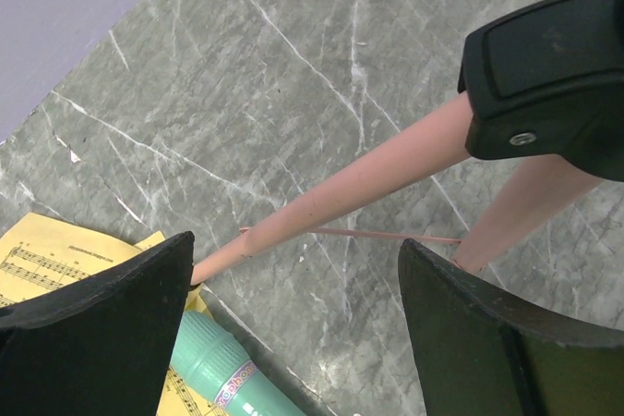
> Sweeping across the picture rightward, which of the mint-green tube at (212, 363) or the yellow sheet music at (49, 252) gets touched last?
the mint-green tube
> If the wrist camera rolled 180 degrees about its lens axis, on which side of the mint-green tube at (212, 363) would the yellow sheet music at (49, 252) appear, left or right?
right
